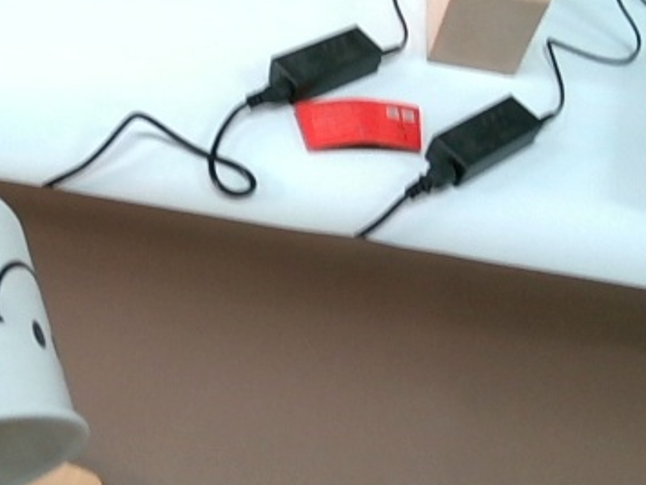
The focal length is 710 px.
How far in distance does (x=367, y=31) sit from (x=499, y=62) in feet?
0.455

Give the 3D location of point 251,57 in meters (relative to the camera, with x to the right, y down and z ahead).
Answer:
(-0.072, -0.184, 0.697)

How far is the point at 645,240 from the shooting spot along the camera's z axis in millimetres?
647

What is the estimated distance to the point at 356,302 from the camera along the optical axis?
54.5cm

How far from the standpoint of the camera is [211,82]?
66.7 centimetres

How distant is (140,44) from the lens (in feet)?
2.232

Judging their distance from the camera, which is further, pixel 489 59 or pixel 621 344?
pixel 489 59

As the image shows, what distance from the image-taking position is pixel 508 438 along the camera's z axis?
19.86 inches

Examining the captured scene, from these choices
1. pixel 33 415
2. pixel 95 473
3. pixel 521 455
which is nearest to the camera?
pixel 33 415

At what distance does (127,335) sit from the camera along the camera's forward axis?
19.41 inches

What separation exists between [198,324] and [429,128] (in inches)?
12.10

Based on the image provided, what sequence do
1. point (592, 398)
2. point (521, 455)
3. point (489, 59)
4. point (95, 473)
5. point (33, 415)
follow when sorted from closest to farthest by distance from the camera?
point (33, 415)
point (95, 473)
point (521, 455)
point (592, 398)
point (489, 59)

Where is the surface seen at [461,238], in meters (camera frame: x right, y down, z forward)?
(0.115, -0.003, 0.611)

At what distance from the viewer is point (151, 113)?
0.631 meters

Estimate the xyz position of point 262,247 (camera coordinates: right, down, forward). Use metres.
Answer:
(-0.049, 0.004, 0.558)

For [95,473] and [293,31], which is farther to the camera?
[293,31]

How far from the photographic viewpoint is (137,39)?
2.246 feet

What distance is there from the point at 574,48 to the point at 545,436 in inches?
18.18

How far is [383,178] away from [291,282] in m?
0.147

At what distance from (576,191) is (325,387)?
319 mm

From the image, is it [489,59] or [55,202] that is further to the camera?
[489,59]

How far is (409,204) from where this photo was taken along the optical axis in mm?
624

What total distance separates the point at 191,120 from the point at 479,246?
27.7cm
